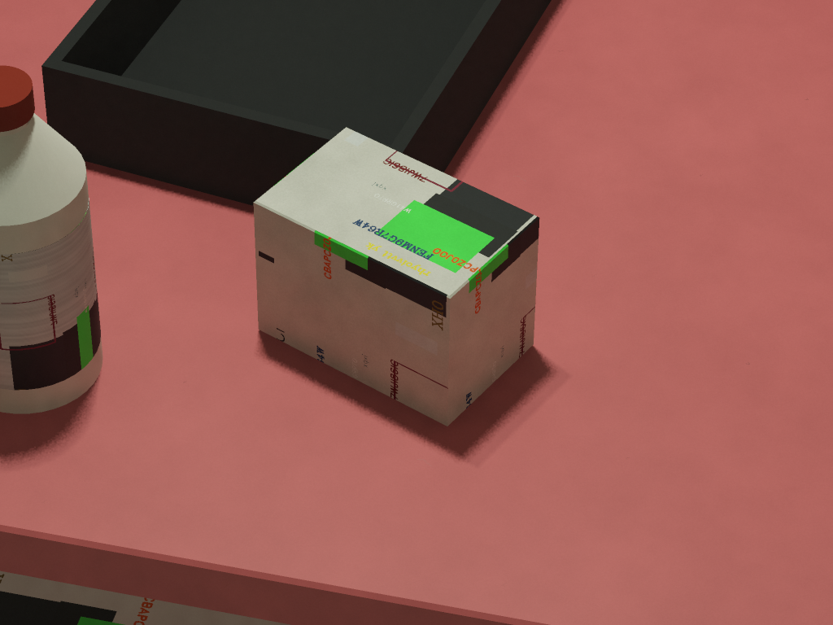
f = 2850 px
(1) Along the viewing direction, how far away is the spot at (178, 9)? Tell me briefly.
Solution: Somewhere near 5.0 feet.
(2) Could you work out the distance between the spot at (209, 611) and the box near (396, 274)? Tell me briefly.
Solution: Roughly 3.7 feet.
(3) How do the spot at (518, 183) and the spot at (209, 611) compare, which is closer to the camera? Tell me briefly.
Solution: The spot at (518, 183) is in front.
(4) Could you estimate how far the box near (396, 274) is from the camera? Tell me briefly.
Solution: Somewhere near 4.1 feet.
(5) Measure the spot at (49, 314) to the spot at (518, 183), straight line. Tell me briefly.
Solution: About 0.9 feet, straight-line.
(6) the camera and the spot at (49, 314) less than 9 feet apart? Yes or no?
Solution: Yes
(7) Estimate how far from the lens the spot at (474, 260) is. Tell me briefly.
Solution: 4.1 feet, roughly.
(8) nearer the camera? the spot at (95, 321) or the spot at (371, 51)
Tell me briefly.
Solution: The spot at (95, 321), by the look of it.
